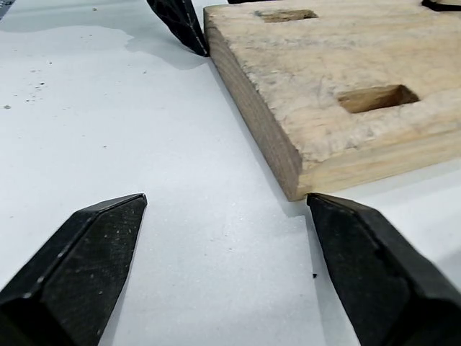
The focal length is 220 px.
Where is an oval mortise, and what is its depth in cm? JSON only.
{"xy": [295, 14], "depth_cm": 15.3}
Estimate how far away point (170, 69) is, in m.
0.158
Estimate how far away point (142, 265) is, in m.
0.083
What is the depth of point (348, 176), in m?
0.095
